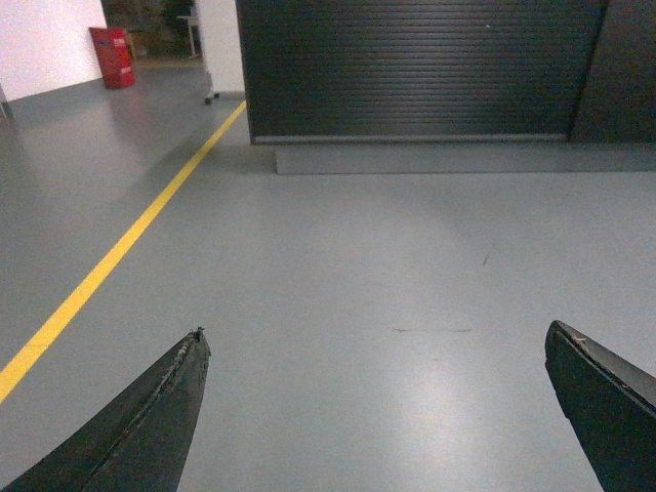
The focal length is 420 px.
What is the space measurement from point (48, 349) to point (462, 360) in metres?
0.89

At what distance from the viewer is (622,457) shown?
0.08 m

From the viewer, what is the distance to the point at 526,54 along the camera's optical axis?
1459 mm

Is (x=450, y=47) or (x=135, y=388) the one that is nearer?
(x=135, y=388)

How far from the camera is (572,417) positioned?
0.09m

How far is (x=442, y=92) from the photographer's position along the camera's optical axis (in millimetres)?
1514

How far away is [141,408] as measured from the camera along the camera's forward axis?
7.4 cm

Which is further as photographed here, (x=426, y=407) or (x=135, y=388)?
(x=426, y=407)

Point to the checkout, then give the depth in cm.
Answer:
[410,66], 146.9 cm

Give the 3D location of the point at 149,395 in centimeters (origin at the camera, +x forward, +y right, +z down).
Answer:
(7.7, -3.5, 2.6)

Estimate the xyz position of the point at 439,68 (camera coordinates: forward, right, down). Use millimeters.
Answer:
(1474, 363, -671)

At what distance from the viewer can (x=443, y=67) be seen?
4.835ft

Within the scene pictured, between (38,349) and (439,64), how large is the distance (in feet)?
4.80

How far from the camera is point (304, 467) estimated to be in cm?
65.8

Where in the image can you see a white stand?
(220,47)

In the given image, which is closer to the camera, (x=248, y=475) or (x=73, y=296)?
(x=248, y=475)

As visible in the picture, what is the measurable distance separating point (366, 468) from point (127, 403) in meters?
0.67

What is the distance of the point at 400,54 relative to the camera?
1.45 meters

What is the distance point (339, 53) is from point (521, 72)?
0.66 meters
